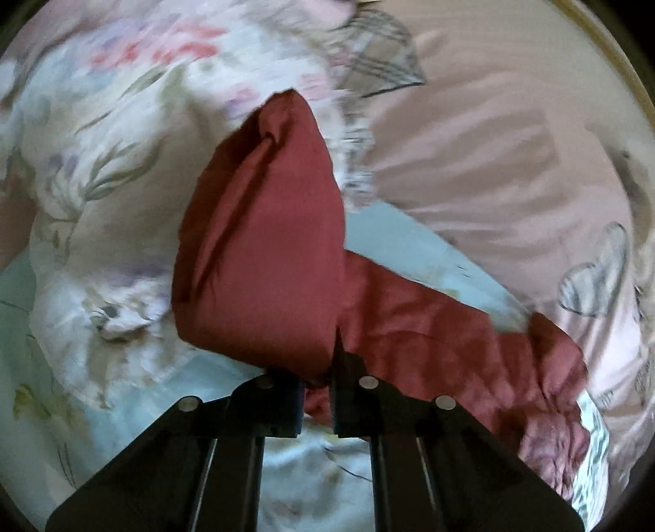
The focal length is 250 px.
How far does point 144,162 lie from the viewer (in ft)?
0.36

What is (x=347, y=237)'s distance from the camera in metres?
0.30

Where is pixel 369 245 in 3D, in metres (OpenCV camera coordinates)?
(0.064, -0.028, 0.302)

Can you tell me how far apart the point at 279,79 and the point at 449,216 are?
29.1 cm

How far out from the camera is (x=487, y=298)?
31.5 cm

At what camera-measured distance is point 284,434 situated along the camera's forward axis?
6.4cm

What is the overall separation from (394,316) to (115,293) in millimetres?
220

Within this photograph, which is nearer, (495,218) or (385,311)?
(385,311)

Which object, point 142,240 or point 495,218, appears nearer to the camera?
point 142,240

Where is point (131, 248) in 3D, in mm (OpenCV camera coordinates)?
(-114, -12, 125)

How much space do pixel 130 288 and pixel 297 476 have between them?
176 mm

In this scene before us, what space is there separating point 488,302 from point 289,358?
351 millimetres

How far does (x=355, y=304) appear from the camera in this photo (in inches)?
8.42

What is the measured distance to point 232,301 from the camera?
7.8 centimetres

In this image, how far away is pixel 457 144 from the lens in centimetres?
27.3

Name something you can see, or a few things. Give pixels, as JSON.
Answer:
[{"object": "white floral pillow", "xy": [102, 163]}]

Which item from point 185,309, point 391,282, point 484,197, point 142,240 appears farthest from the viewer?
point 484,197

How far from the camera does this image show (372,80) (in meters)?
0.28
